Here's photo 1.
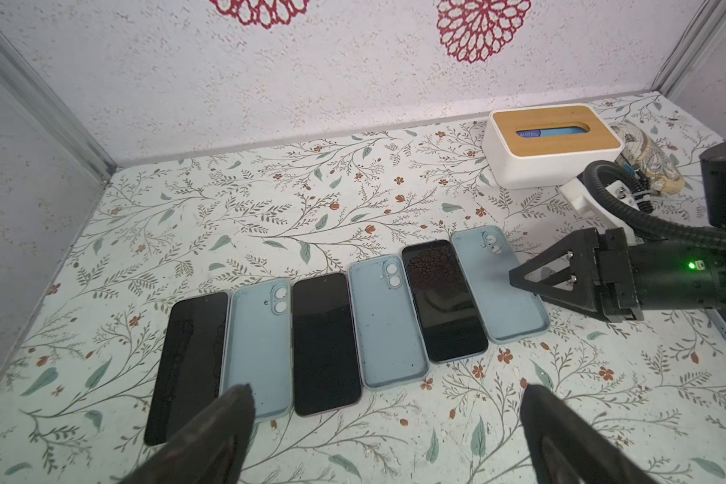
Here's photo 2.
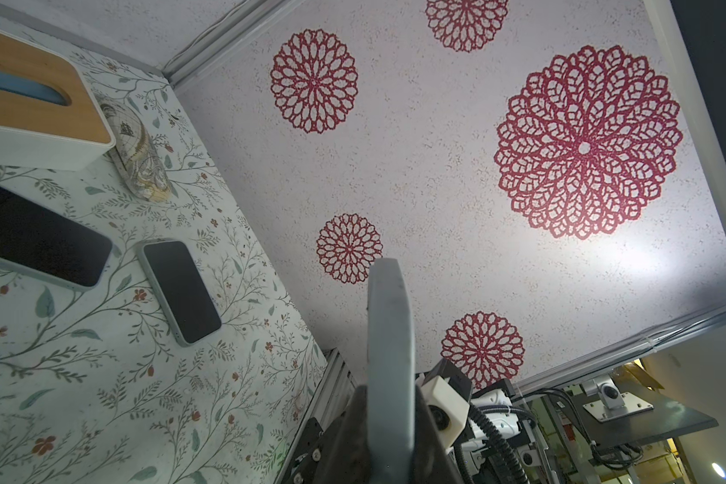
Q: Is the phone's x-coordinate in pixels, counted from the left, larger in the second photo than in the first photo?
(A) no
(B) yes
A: (A) no
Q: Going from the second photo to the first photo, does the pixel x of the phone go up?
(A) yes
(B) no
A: (A) yes
